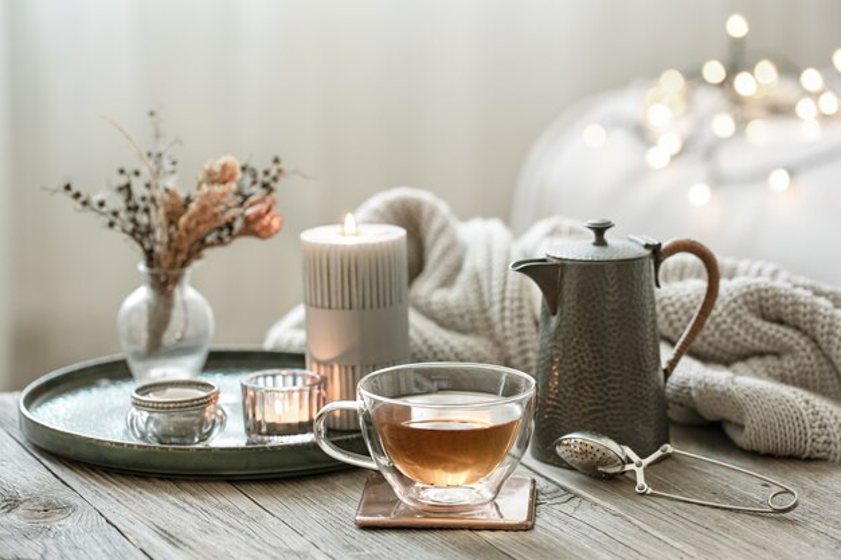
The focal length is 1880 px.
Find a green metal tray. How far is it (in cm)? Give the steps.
Pixel: (108, 443)
Edge pixels: (19, 408), (363, 443)
Apparent size = √((363 - 19)² + (443 - 408)²) = 346 px
True size ≈ 26.3 cm
Depth = focal length × true size / apparent size = 1880 × 26.3 / 346 = 142.9 cm
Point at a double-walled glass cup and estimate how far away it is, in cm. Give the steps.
Pixel: (441, 430)
Edge pixels: (315, 433), (529, 427)
Apparent size = √((529 - 315)² + (433 - 427)²) = 214 px
True size ≈ 14.6 cm
Depth = focal length × true size / apparent size = 1880 × 14.6 / 214 = 128.3 cm
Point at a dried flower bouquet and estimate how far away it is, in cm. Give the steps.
Pixel: (182, 214)
Edge pixels: (109, 227), (286, 173)
Apparent size = √((286 - 109)² + (227 - 173)²) = 185 px
True size ≈ 15.1 cm
Depth = focal length × true size / apparent size = 1880 × 15.1 / 185 = 153.4 cm
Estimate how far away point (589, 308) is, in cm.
135.4
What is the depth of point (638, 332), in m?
1.36
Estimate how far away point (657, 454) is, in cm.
137.3
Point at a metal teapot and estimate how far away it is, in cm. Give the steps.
Pixel: (607, 339)
Edge pixels: (564, 465), (610, 223)
Apparent size = √((610 - 564)² + (465 - 223)²) = 246 px
True size ≈ 17.8 cm
Depth = focal length × true size / apparent size = 1880 × 17.8 / 246 = 136.0 cm
